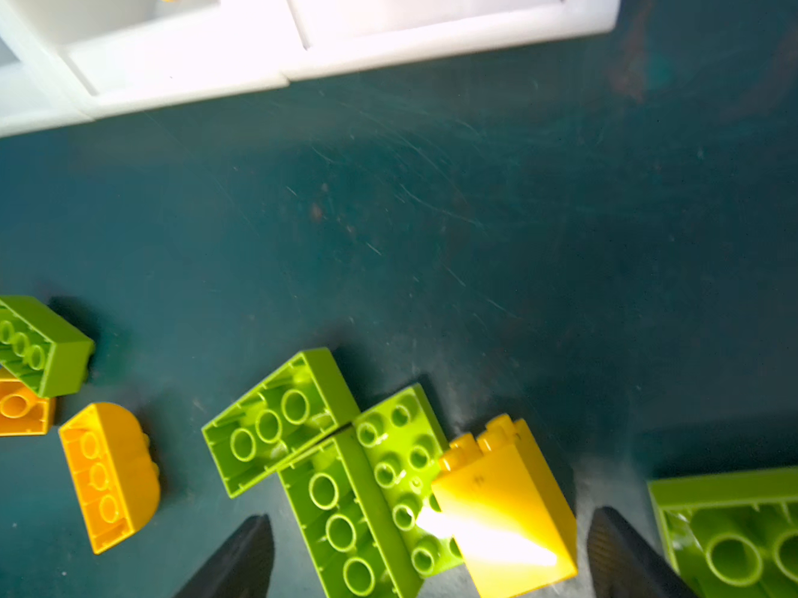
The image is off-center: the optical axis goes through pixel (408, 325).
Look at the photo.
Query: Tell me where the green bricks is, measured from the fingertips: x, y, z in inches, camera axes x right, y down, z forward.
Result: (-1.0, 1.1, 2.4)
